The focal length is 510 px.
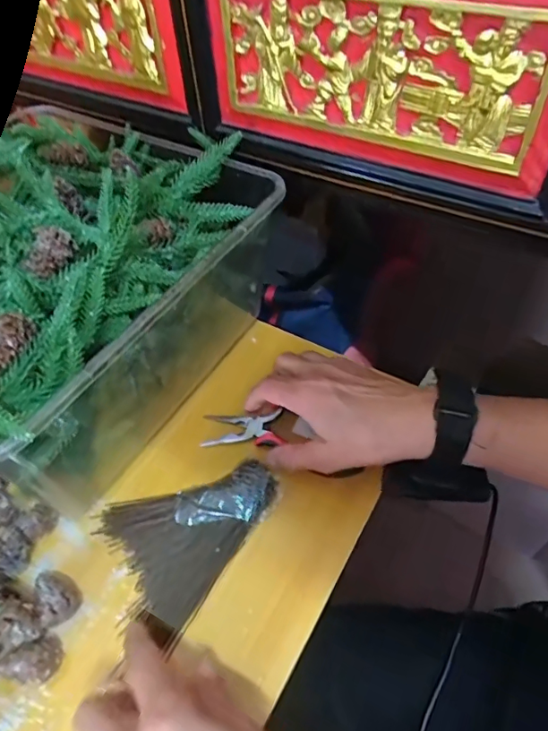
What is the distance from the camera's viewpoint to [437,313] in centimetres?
91.7

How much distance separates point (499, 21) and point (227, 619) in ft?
1.271

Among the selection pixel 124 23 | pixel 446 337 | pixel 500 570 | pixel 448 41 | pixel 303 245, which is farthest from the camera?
pixel 446 337

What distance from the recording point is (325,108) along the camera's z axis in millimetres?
366

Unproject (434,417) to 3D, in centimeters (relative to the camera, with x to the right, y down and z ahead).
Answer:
(10.2, 3.3, 32.4)

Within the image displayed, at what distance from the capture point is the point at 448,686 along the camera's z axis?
0.417 meters

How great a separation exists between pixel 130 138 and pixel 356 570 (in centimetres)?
72.1

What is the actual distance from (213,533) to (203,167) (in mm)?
273

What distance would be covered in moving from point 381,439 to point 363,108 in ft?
0.746

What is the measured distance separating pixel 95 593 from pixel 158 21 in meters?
0.418

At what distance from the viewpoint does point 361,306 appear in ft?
3.138

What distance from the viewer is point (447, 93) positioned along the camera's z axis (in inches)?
12.50

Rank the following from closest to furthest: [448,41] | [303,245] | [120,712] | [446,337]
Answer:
[120,712] → [448,41] → [303,245] → [446,337]

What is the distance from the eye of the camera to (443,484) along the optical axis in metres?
0.342

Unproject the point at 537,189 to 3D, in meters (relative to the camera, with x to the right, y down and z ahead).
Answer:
(0.171, -0.114, 0.329)

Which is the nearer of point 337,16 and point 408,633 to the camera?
point 337,16

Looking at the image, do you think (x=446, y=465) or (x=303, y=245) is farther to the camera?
(x=303, y=245)

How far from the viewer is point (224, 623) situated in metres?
0.330

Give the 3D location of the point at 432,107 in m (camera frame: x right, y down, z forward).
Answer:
(0.102, -0.167, 0.329)

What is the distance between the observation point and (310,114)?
14.71 inches

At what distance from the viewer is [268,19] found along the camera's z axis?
0.340 m

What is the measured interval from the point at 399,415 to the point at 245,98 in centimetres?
26.6

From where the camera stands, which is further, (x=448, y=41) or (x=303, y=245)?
(x=303, y=245)
